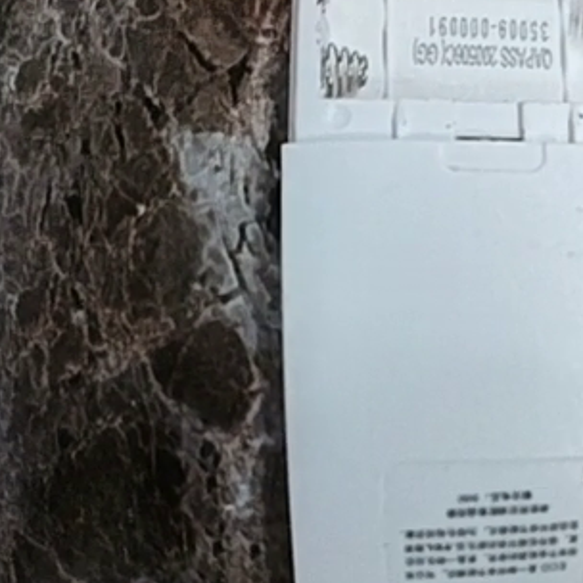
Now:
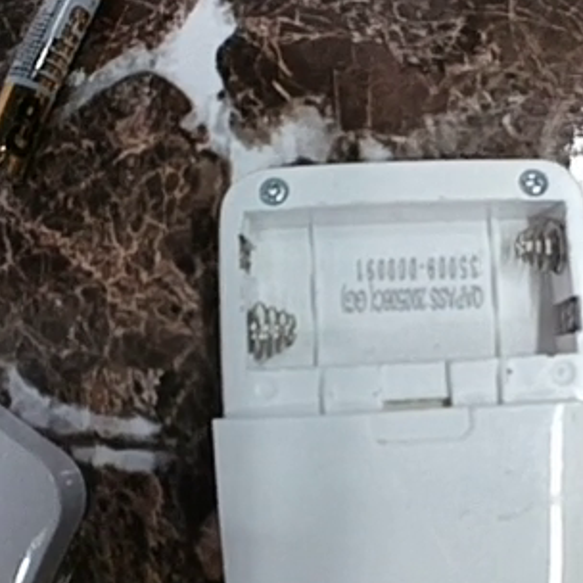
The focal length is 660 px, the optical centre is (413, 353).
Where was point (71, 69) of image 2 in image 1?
out of view
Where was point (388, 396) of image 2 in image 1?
moved
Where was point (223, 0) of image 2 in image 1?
out of view
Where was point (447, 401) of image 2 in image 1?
moved
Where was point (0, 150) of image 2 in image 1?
out of view
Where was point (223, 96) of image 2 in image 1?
out of view
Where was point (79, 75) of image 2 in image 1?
out of view
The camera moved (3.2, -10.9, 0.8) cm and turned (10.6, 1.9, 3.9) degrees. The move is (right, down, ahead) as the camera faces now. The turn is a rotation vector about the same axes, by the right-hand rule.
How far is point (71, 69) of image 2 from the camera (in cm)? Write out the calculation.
Same point in image 1: out of view, so can't triangulate
Depth by eye ≈ 10.1 cm
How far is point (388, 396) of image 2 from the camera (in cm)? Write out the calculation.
Same point in image 1: it moved, so can't triangulate
Depth by eye ≈ 8.4 cm
